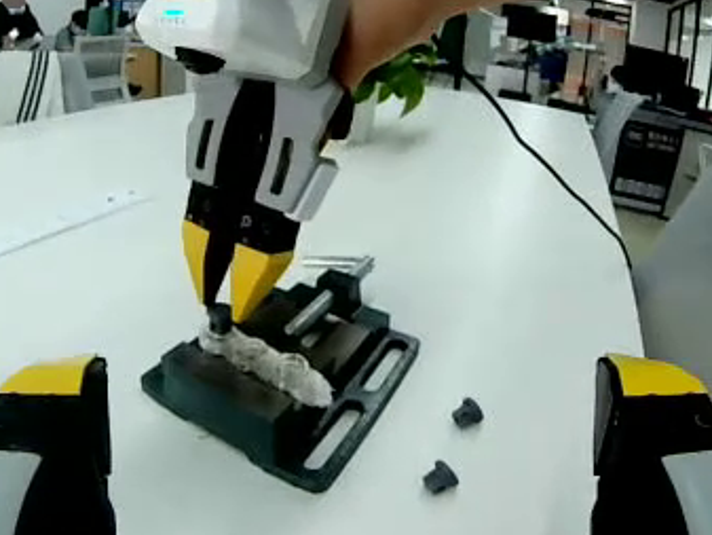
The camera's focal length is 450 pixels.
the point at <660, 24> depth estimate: 452.1 cm
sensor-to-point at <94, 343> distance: 29.5 cm
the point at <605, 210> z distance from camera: 64.4 cm
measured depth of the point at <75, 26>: 323.5 cm
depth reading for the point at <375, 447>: 25.6 cm
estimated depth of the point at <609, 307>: 39.9 cm
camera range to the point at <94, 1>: 308.0 cm
